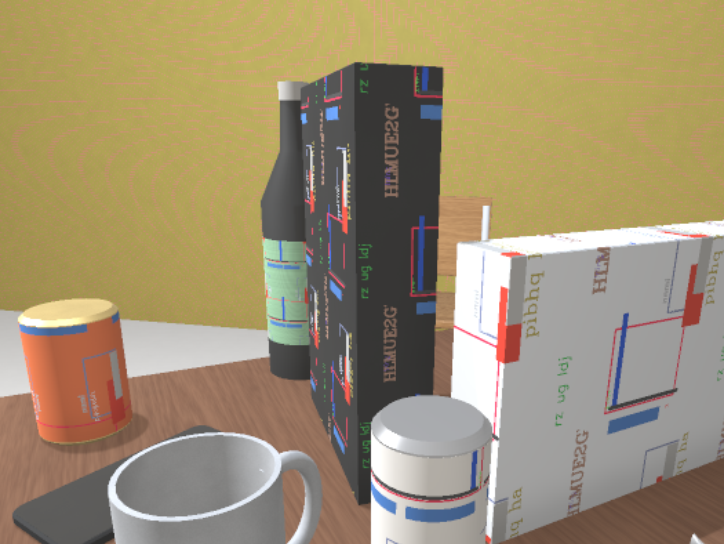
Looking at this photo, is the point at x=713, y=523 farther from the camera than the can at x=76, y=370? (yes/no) No
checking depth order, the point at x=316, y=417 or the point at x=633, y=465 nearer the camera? point at x=633, y=465
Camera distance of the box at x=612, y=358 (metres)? 0.374
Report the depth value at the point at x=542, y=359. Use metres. 0.346
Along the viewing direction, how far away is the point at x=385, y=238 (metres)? 0.372
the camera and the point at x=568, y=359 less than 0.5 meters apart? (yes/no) Yes
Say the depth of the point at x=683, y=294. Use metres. 0.392
